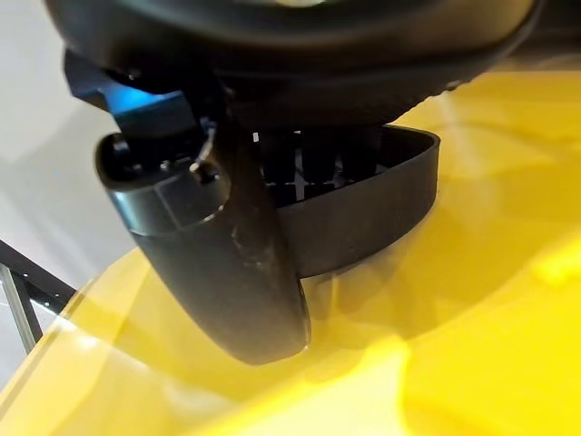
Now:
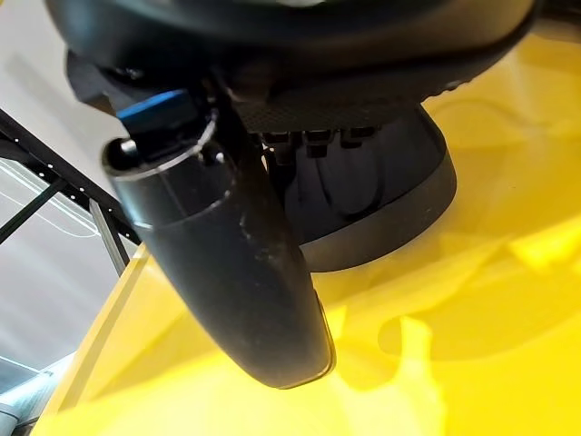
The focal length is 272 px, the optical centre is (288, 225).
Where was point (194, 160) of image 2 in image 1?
on the gripper
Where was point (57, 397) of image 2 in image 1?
out of view
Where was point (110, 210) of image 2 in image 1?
[25, 275]
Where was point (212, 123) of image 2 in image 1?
on the gripper
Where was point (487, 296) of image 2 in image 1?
[430, 371]
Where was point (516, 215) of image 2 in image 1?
[453, 253]
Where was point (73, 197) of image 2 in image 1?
out of view
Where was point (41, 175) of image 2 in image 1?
out of view
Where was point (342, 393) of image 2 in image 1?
out of view
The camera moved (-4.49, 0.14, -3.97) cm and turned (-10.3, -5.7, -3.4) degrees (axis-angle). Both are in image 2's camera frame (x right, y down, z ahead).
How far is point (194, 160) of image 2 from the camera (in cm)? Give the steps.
Match in image 1: it moves with the camera, so can't triangulate
Depth ~ 5.1 cm
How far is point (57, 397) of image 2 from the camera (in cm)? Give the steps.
Match in image 1: out of view, so can't triangulate
Depth ~ 30.8 cm
